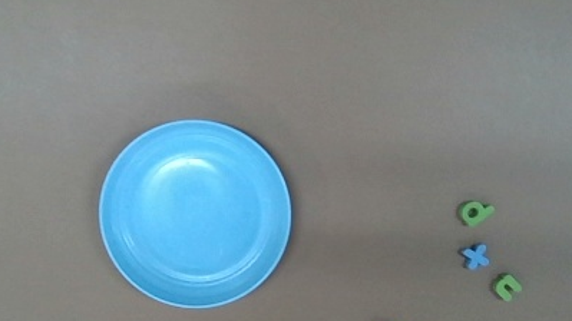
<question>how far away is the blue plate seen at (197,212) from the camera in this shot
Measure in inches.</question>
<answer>Measured from the camera, the blue plate seen at (197,212) is 23.6 in away.</answer>
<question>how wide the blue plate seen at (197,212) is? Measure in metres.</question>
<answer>Width-wise, the blue plate seen at (197,212) comes in at 0.202 m.</answer>
